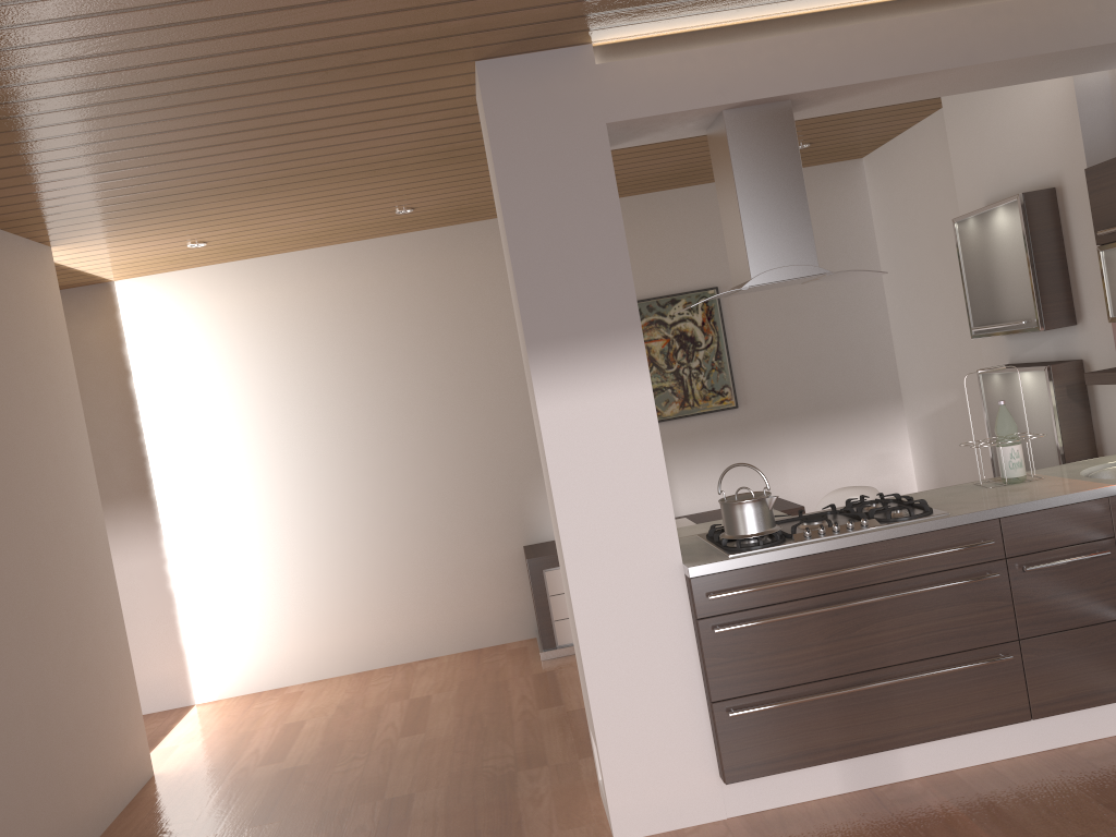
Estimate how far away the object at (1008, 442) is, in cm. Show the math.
Endpoints: (1001, 401), (1014, 482)
Actual size ≈ 31.7 cm
Size in pixels = √((1014 − 1001)² + (482 − 401)²) = 82 px
Focal length ≈ 970 px
Depth = focal length × actual size ÷ size in pixels = 970 × 31.7 ÷ 82 = 375.0 cm
